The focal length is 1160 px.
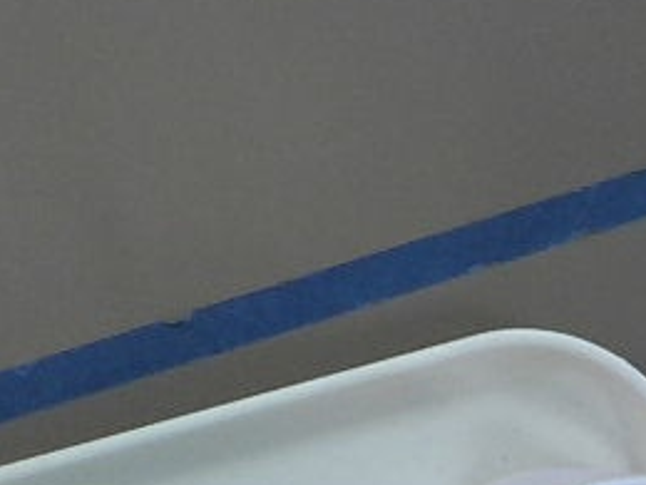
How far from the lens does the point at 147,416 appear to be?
0.241 metres

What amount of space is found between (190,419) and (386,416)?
3.9 centimetres

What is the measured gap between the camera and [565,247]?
240 millimetres

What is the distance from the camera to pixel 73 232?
0.243 m

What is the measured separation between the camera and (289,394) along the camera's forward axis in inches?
9.12

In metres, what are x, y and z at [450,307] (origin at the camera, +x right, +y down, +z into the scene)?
(0.026, 0.013, 0.240)

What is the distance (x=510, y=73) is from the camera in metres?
0.242

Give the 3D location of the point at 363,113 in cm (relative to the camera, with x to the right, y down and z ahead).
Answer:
(0.9, -2.7, 24.2)

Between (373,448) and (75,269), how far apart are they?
0.233 feet

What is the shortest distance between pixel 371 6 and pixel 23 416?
0.111 metres

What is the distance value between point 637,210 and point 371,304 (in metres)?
0.059

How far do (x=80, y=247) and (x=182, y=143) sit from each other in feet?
0.098

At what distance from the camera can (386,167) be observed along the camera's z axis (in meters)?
0.242

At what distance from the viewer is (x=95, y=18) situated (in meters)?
0.245

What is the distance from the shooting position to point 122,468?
0.236 metres

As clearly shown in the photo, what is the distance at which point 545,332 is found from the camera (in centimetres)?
22.6

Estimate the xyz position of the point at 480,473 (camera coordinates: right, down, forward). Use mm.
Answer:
(32, 46, 236)

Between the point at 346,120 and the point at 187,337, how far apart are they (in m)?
0.055
